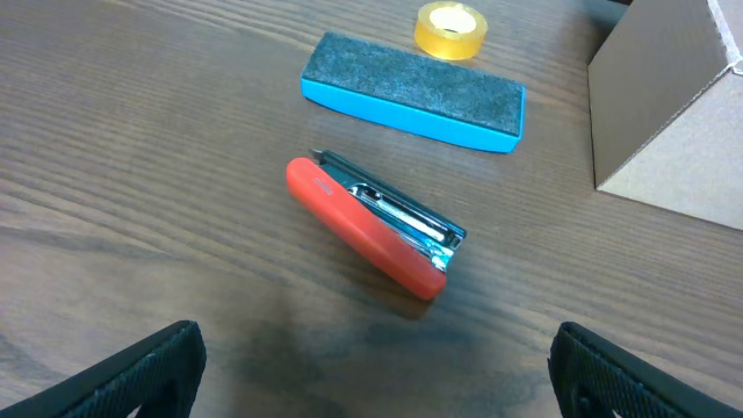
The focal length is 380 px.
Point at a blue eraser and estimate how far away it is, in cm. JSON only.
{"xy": [432, 98], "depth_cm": 23.9}
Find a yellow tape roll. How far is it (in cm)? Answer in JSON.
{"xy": [453, 24], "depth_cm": 30.1}
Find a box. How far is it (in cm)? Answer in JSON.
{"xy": [666, 64], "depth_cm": 20.7}
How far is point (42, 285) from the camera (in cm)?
18.1
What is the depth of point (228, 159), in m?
0.23
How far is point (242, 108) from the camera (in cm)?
25.2
